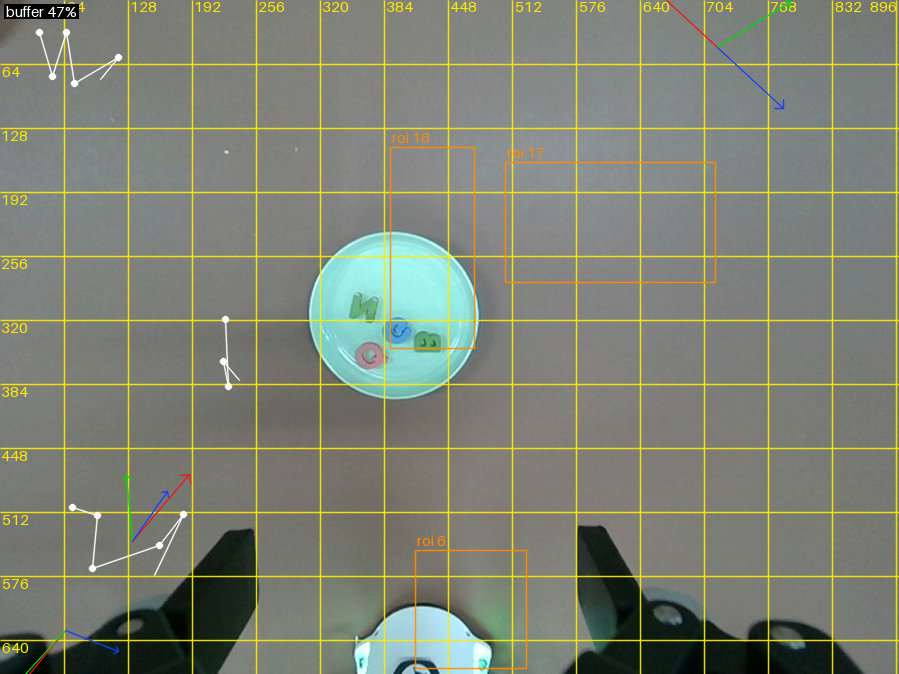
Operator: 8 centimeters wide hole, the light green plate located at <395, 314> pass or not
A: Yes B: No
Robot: B
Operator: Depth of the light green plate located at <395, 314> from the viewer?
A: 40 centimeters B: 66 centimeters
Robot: B
